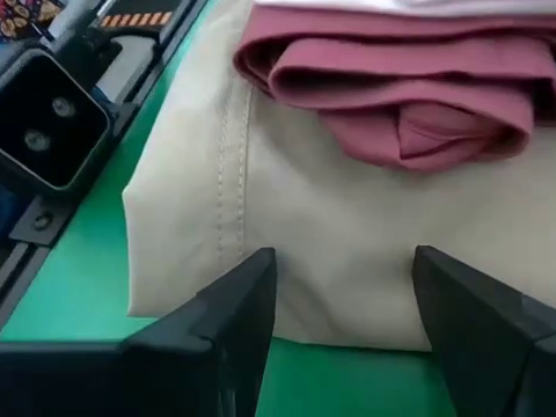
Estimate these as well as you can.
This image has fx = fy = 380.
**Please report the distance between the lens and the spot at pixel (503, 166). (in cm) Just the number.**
10.1

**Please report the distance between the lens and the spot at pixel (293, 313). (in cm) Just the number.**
11.3

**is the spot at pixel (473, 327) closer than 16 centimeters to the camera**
yes

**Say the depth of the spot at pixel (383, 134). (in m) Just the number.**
0.096

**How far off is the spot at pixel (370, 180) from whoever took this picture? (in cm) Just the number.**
10.8

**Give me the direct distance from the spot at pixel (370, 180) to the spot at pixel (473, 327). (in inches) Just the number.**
1.9

